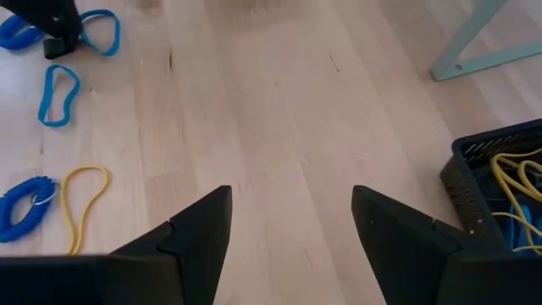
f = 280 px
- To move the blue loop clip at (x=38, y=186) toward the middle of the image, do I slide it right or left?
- Right.
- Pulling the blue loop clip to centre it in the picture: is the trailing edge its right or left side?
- Left.
